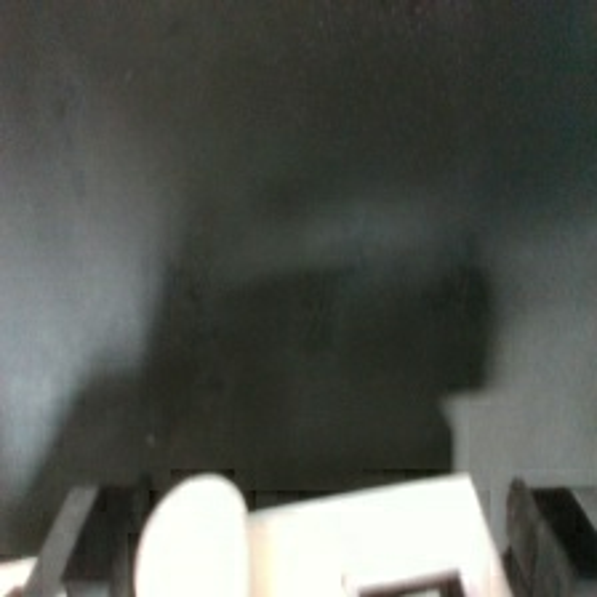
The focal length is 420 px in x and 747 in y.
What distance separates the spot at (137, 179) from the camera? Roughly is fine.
about 0.08 m
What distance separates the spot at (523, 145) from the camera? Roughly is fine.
about 0.09 m
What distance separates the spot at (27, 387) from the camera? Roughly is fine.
about 0.09 m
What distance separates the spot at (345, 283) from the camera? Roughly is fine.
about 0.09 m
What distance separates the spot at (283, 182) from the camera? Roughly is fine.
about 0.09 m
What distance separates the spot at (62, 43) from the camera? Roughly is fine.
about 0.08 m
